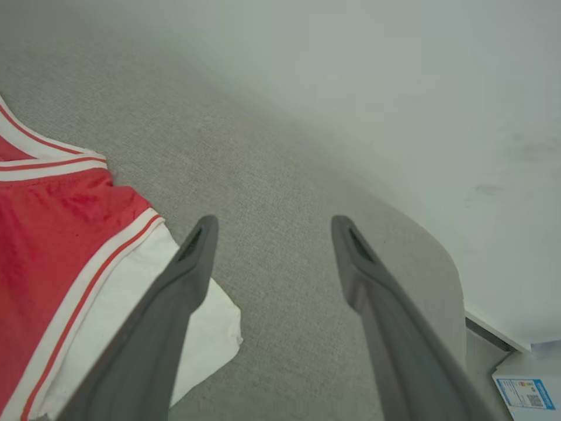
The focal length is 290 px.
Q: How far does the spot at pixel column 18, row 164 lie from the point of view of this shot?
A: 21.4 cm
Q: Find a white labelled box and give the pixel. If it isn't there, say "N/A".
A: column 525, row 392
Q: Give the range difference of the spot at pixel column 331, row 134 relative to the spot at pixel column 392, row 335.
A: 48.2 cm
